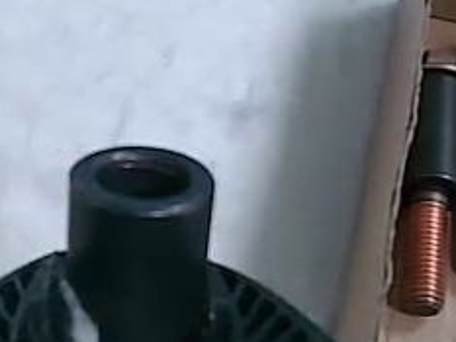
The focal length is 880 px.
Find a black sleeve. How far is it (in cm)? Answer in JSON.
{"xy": [139, 217], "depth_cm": 11.5}
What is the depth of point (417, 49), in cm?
20.5
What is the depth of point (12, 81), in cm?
24.7
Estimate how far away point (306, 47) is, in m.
0.262
